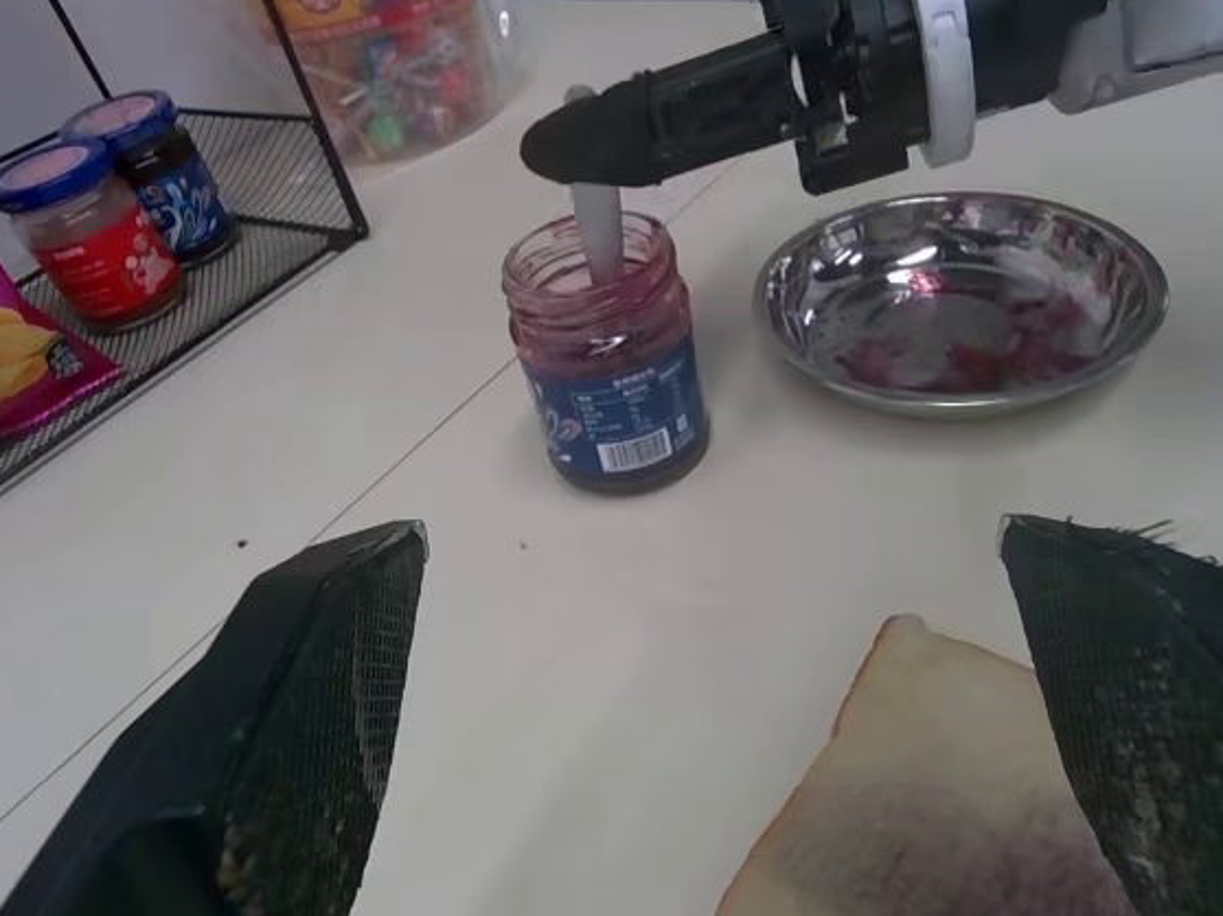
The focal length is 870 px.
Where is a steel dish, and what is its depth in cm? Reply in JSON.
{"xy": [961, 301], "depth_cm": 34.2}
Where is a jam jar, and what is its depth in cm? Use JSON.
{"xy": [608, 356], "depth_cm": 26.1}
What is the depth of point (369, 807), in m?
0.08
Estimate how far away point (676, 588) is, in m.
0.27
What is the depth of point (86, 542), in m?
0.34
